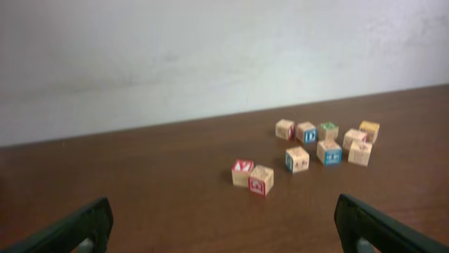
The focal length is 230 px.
Input: What gripper opening do I need for the red-edged block located at 243,166?
Output: 29 mm
Input: length the red-edged block located at 243,166 please
Output: 44 mm
Input: Find the depth of the red-edged block located at 243,166.
Output: 376 mm
